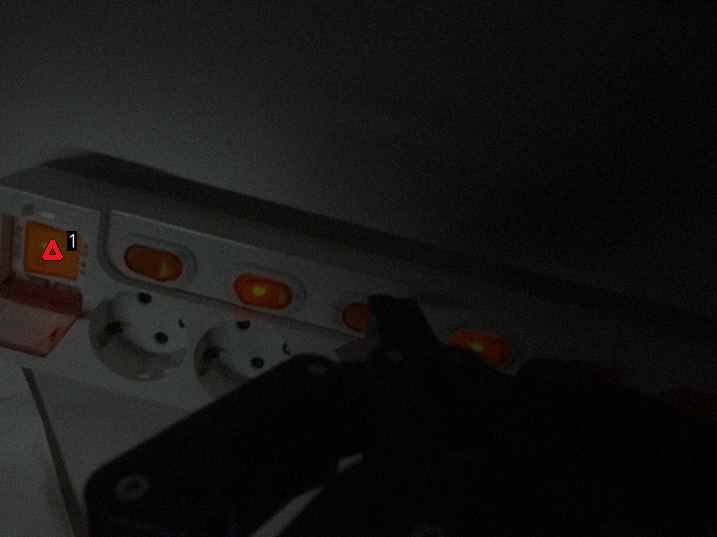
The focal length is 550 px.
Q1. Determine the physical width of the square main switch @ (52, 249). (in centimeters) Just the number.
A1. 2.2

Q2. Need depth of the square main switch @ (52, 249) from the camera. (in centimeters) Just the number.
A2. 20.9

